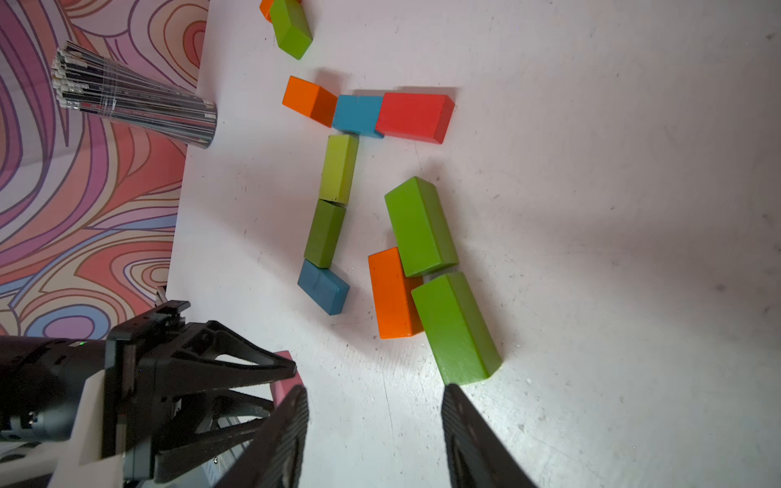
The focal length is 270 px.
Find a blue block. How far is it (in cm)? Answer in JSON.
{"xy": [321, 283], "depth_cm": 26.9}
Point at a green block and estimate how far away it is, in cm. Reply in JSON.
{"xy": [465, 351], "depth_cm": 16.3}
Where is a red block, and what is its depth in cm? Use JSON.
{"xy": [413, 114], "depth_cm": 21.1}
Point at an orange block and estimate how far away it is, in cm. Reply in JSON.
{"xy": [391, 287], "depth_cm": 20.1}
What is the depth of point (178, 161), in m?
0.63
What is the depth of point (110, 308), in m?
0.62
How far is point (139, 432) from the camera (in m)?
0.16
